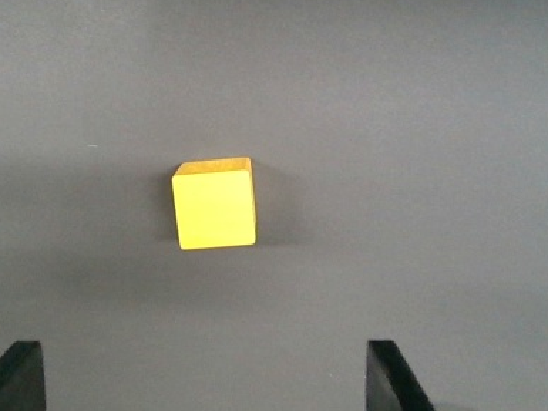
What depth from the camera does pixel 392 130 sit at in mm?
396

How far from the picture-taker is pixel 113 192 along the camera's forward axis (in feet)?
1.309

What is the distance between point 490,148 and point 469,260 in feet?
0.277

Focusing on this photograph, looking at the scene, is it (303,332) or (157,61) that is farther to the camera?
(303,332)

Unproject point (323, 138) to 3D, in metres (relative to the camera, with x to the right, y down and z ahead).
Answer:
(0.035, -0.048, 0.395)

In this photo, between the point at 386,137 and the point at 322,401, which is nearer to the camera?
the point at 386,137

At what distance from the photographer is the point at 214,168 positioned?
1.196 ft

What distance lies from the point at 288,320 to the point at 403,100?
0.184 metres

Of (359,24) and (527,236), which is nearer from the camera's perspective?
(359,24)

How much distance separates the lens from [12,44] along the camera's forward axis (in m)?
0.371

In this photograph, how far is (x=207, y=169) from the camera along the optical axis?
0.360 metres

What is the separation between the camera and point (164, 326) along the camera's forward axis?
427mm

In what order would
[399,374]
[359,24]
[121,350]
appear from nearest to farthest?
[399,374] → [359,24] → [121,350]

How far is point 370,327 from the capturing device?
17.02 inches

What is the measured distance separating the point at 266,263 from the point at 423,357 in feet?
0.465

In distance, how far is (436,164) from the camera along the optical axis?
40.3 cm

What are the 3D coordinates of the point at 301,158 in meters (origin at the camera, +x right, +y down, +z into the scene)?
(0.019, -0.034, 0.398)

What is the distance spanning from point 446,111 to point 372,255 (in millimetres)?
116

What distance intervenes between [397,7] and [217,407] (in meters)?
0.330

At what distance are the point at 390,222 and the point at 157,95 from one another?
193 mm

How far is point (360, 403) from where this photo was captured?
0.448m

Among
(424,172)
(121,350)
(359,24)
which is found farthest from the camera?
(121,350)

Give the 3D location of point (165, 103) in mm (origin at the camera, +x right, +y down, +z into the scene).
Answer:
(-77, -73, 385)
